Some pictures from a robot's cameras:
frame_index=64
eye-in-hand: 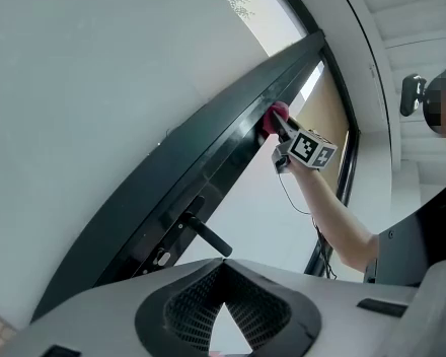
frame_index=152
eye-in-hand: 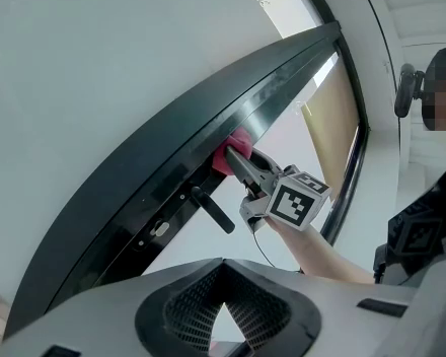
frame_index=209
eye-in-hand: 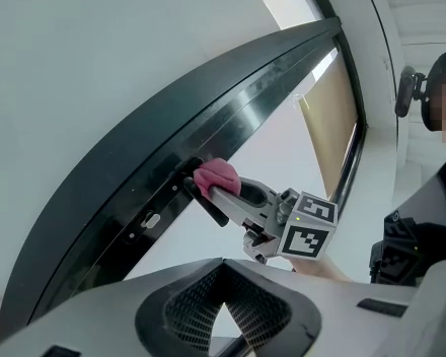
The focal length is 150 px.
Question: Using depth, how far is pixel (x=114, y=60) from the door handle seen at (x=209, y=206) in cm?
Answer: 32.7cm

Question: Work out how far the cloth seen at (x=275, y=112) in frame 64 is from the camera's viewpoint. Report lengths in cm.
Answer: 39.4cm

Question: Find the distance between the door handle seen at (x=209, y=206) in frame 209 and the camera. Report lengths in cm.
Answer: 26.8cm

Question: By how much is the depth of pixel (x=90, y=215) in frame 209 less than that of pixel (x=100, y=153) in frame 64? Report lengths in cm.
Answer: 5.0cm

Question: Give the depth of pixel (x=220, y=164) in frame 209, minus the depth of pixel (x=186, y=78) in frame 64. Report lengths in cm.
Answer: -4.4cm

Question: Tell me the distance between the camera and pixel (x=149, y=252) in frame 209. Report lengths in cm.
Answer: 27.5cm

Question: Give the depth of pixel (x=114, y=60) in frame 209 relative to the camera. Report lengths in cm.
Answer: 20.6cm

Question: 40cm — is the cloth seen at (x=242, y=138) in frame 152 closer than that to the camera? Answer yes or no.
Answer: yes

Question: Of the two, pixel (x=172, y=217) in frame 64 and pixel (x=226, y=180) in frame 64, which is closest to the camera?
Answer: pixel (x=172, y=217) in frame 64

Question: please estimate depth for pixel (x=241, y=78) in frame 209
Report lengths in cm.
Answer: 29.5cm

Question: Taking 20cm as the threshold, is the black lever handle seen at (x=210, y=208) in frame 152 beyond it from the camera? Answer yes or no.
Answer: yes

